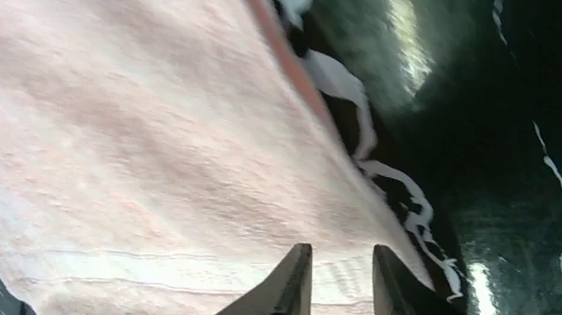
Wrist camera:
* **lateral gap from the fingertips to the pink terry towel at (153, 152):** Left by 76 millimeters.
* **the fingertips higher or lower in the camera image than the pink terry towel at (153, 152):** Lower.
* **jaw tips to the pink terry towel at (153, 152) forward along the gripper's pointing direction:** 54 millimeters.
